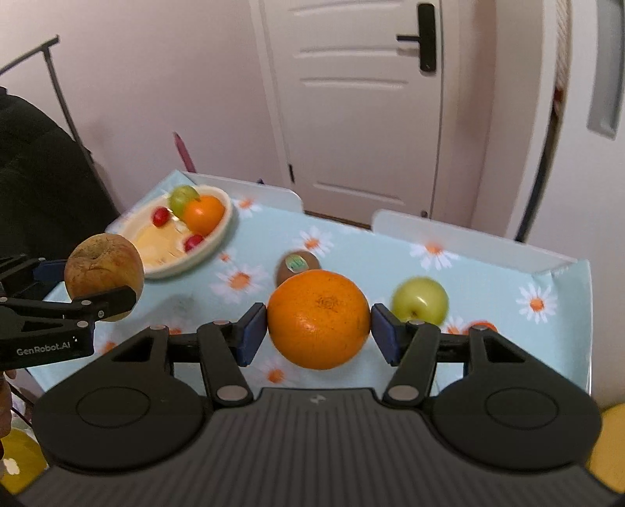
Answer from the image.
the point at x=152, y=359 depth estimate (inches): 2.6
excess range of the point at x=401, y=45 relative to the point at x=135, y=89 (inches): 6.0
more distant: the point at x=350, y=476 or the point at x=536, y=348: point at x=536, y=348
